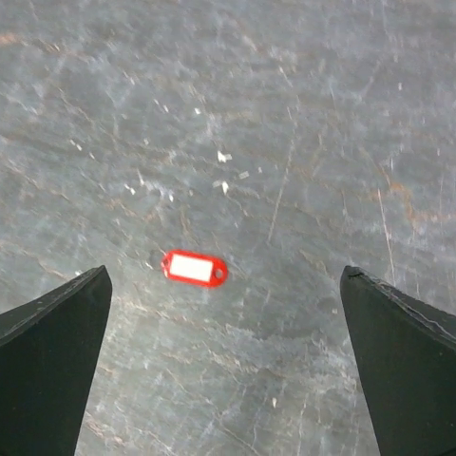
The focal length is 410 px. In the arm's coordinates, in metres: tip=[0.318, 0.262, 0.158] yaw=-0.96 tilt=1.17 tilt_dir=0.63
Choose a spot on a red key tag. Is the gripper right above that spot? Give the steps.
Red key tag: pixel (193, 268)
Going straight down, the gripper lands at: (236, 310)
Gap right in the image ≈ -0.031 m
Gap up in the image ≈ 0.030 m
Image right, in the arm's axes = (cos(yaw), sin(yaw)) = (cos(-0.96), sin(-0.96)) = (0.574, -0.819)
Image up, in the arm's axes = (-sin(yaw), cos(yaw)) = (0.819, 0.574)
Move = gap right * image right + gap up * image up = -0.031 * (0.574, -0.819) + 0.030 * (0.819, 0.574) = (0.007, 0.043) m
Target = tip + move = (0.318, 0.262) + (0.007, 0.043) = (0.325, 0.305) m
Length of the move = sqrt(0.007^2 + 0.043^2) = 0.044 m
Lined up (within 0.02 m)? 0.044 >= 0.02, so no
